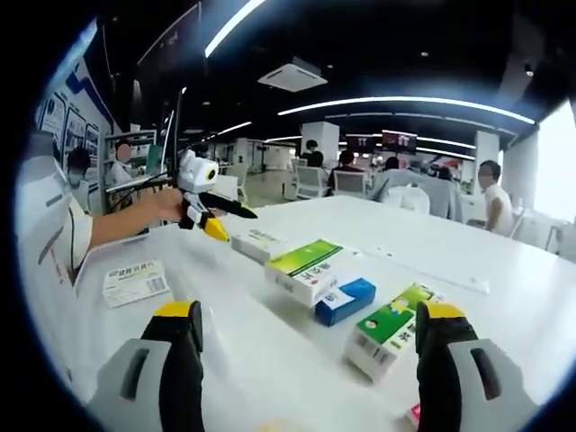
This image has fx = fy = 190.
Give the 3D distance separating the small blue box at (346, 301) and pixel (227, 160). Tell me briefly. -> Just about 5.20 m.
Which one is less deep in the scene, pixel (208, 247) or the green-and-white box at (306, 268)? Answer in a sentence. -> Pretty sure it's the green-and-white box at (306, 268).
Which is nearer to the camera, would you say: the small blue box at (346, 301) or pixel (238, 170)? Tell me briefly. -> The small blue box at (346, 301), it seems.
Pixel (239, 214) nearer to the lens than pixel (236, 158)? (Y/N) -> Y
